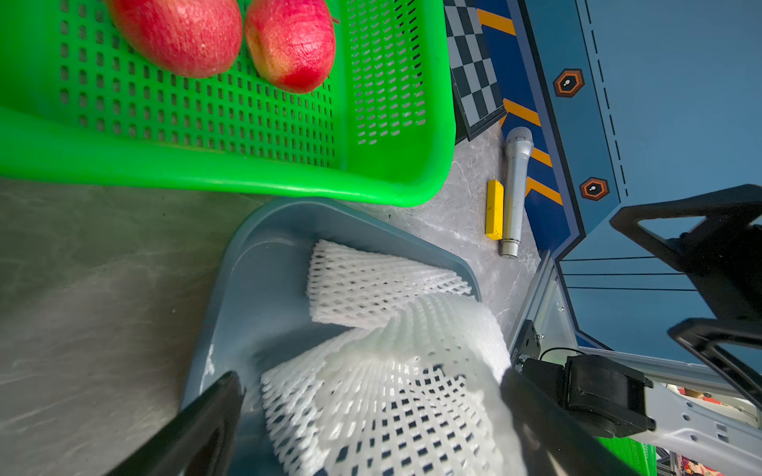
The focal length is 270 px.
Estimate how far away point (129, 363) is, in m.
0.15
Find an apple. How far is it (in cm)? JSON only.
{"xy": [186, 35], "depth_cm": 13.6}
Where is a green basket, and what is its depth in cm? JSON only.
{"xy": [101, 119], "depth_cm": 14.4}
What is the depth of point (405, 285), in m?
0.23
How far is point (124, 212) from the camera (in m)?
0.15
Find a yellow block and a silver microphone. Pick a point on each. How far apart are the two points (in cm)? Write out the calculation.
Yellow block: pixel (496, 190), depth ~ 44.3 cm
Silver microphone: pixel (520, 144), depth ~ 47.7 cm
Offset in the image plane ~ 10.2 cm
Depth offset = 47.7 - 44.3 = 3.4 cm
Distance = sqrt(offset in the image plane**2 + depth offset**2) = sqrt(10.2**2 + 3.4**2) = 10.8 cm
